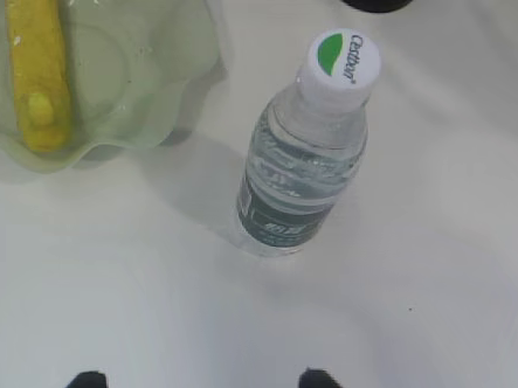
Question: Is the breadth of the bottle near (x=299, y=164) smaller than 2 centimetres? Yes or no?
Answer: no

Question: Find the distance between the banana near (x=38, y=60) and the camera. Answer in a sentence.
Answer: That's 39.7 centimetres.

Question: Give the depth of the bottle near (x=299, y=164) relative to the camera. Answer in a sentence.
Answer: The bottle near (x=299, y=164) sits about 28.4 centimetres away.

